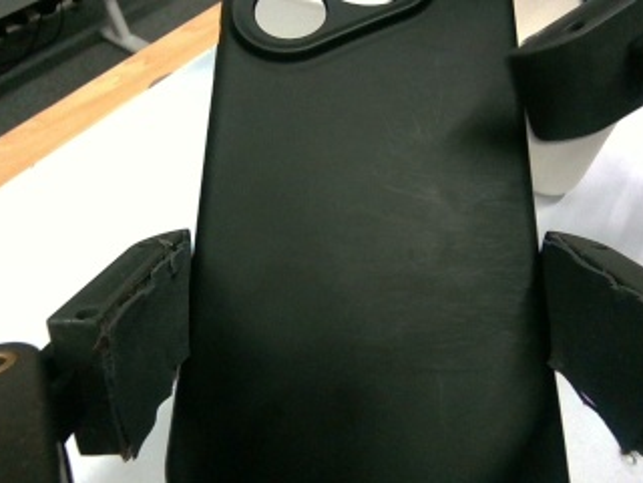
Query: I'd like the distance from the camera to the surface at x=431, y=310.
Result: 8.4 centimetres
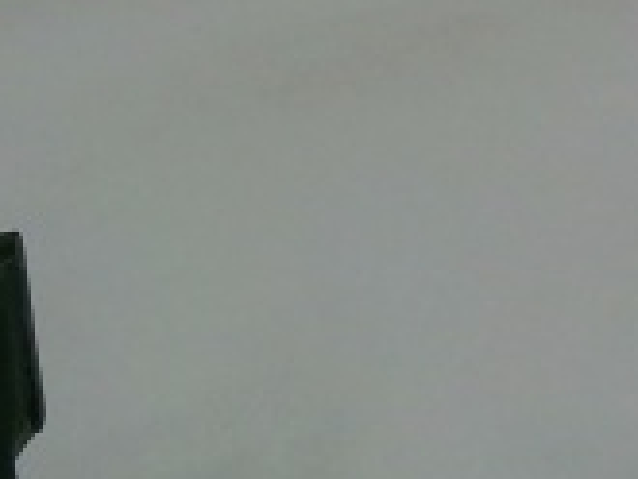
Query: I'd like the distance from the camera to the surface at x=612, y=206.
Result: 25.5 centimetres
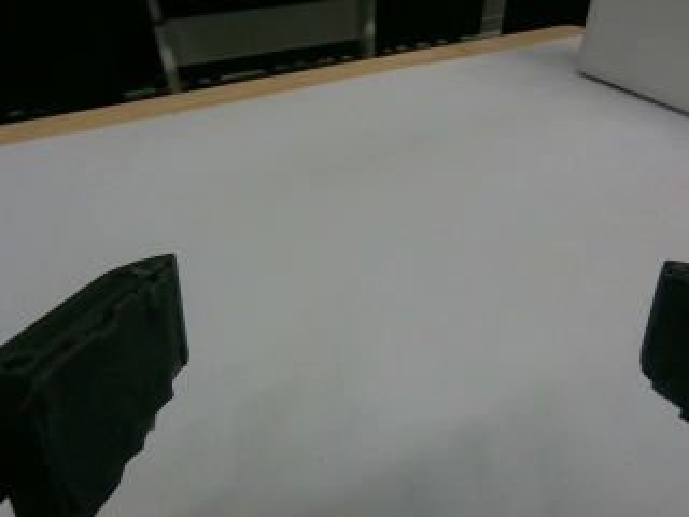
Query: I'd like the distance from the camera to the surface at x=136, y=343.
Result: 7.5 centimetres
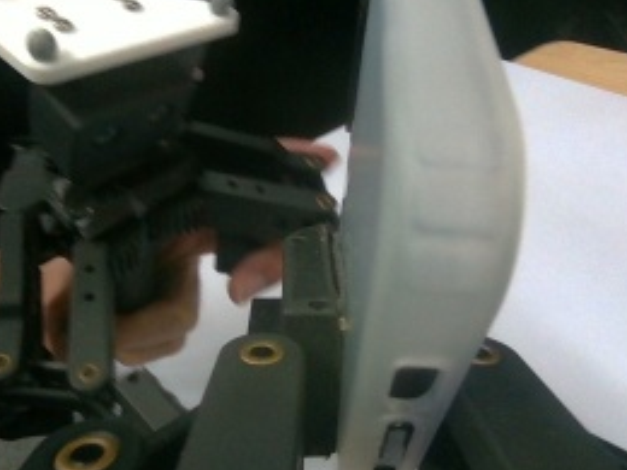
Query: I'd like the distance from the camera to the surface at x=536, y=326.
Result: 30.5 centimetres
